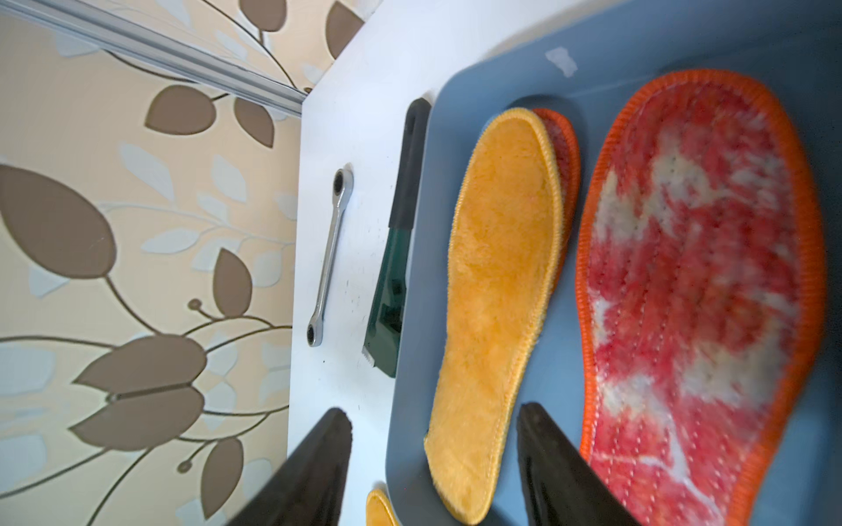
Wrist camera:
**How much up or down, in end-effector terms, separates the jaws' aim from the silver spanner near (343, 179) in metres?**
Up by 0.010 meters.

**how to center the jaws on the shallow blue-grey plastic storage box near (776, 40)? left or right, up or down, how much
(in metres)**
Right by 0.122 meters, up by 0.106 meters.

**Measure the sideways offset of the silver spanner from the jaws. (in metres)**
Left by 0.101 meters.

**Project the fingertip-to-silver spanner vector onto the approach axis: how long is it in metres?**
0.283 meters.

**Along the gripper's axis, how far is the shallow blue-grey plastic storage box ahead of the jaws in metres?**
0.063 meters.

